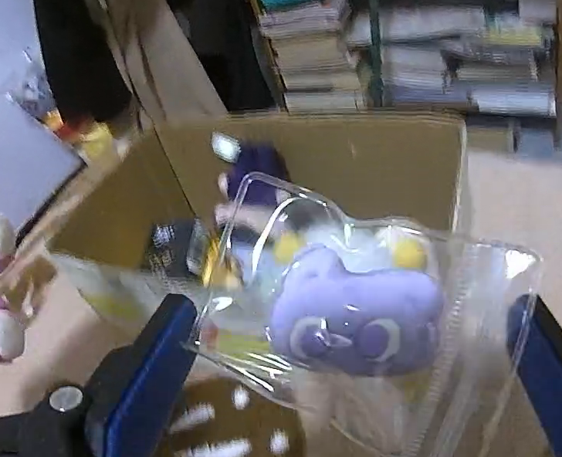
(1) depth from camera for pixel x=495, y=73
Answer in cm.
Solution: About 91.8 cm from the camera.
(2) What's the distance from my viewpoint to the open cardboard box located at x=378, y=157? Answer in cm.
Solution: The camera is 31.1 cm from the open cardboard box located at x=378, y=157.
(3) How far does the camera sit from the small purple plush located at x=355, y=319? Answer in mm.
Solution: The camera is 97 mm from the small purple plush located at x=355, y=319.
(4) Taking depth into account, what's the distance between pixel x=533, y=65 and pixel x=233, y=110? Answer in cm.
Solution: Just about 77.8 cm.
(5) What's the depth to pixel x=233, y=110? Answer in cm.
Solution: Close to 127.0 cm.
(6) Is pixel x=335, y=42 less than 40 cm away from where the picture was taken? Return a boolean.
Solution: False
